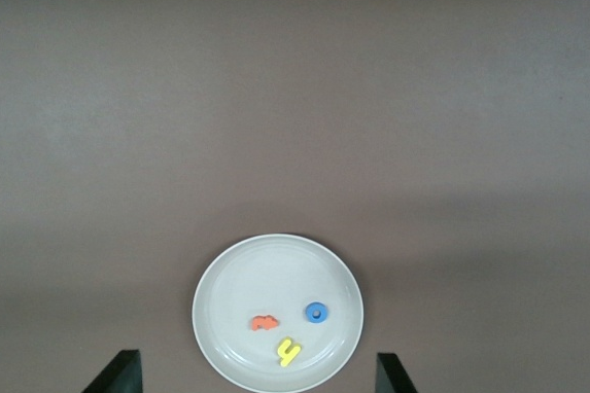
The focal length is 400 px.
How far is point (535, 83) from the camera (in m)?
0.442
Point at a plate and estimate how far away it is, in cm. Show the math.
Position in the image: (278, 294)
Opposite edges: (193, 314), (362, 314)
Size in pixels = 362 - 193 = 169 px
Actual size: about 19.8 cm
Distance = focal length * actual size / size in pixels = 400 * 19.8 / 169 = 46.9 cm
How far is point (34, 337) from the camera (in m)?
0.492
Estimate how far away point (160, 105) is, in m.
0.445
